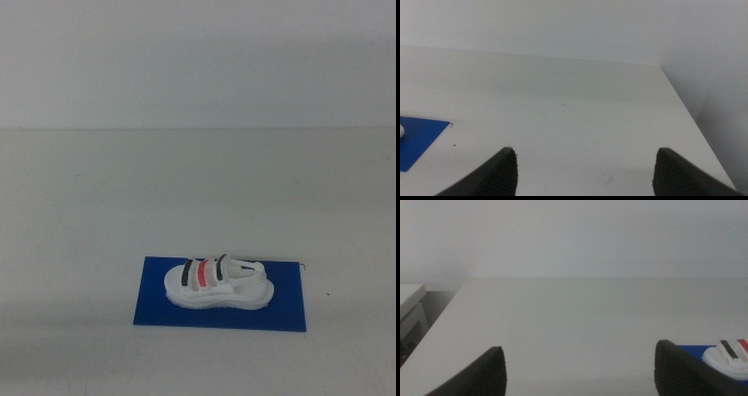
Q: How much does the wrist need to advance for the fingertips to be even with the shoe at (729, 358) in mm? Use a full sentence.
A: The fingertips would come level with the shoe at (729, 358) after a forward move of 202 mm.
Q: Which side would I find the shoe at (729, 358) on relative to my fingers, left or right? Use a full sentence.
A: In the photo, the shoe at (729, 358) is found to the right of the gripper.
